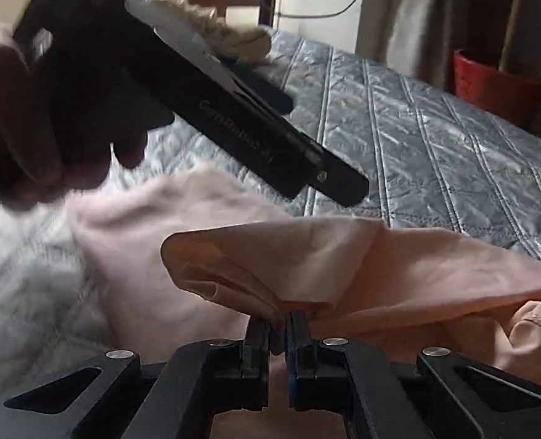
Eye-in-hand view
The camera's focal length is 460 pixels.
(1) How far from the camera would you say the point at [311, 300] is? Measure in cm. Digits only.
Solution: 16.3
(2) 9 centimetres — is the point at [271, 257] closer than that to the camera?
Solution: Nope
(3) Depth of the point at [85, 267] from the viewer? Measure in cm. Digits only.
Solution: 23.3
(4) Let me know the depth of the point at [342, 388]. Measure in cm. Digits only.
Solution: 8.9
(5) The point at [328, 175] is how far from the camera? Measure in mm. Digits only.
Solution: 189
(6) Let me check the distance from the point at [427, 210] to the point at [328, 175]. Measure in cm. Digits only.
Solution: 15.0
